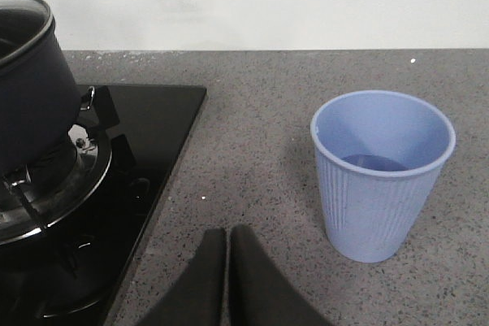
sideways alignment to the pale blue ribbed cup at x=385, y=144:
right by 11cm
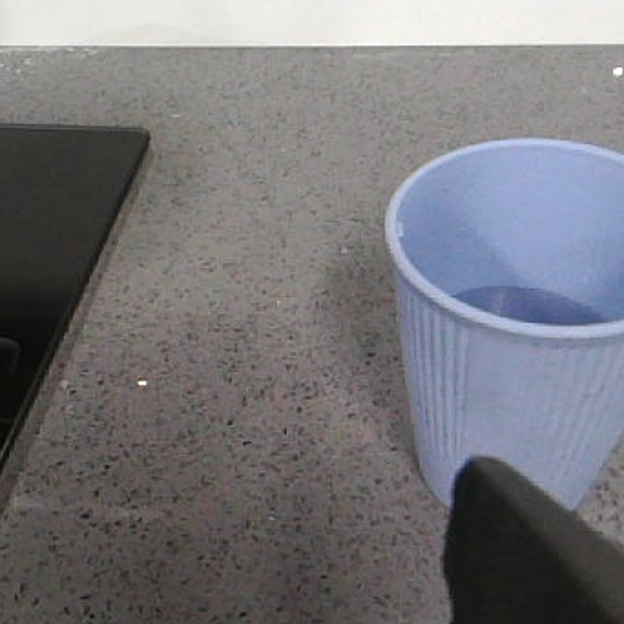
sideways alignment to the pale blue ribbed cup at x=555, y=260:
right by 11cm
